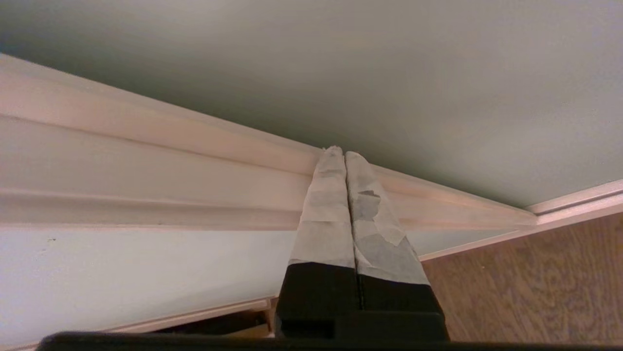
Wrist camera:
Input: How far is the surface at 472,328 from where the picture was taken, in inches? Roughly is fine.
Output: 30 inches
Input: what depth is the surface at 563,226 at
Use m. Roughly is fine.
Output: 0.68 meters
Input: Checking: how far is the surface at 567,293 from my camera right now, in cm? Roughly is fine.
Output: 66 centimeters
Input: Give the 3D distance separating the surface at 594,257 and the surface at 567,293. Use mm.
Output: 92 millimeters
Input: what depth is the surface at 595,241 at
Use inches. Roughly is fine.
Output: 25 inches
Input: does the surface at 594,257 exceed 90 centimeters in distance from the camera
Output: no
